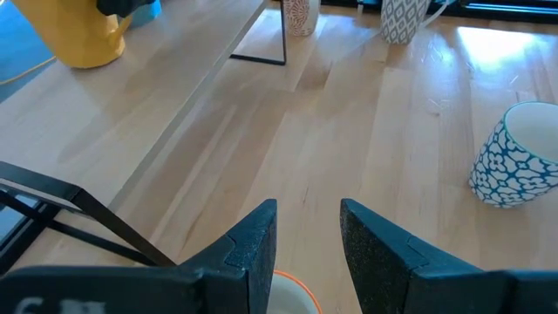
### Sweeping sideways from the photo's centre, which direction gets you to the yellow-patterned mug at (x=80, y=33) before you hit the edge, left or right?
left

### Which word, left or right, makes 'the yellow-patterned mug at (x=80, y=33) is not to the ___ of the gripper' false from the camera's view?
left

### If I rotate the picture 90 degrees clockwise, is the gripper above or below the blue-patterned cream mug at (x=514, y=171)?
above

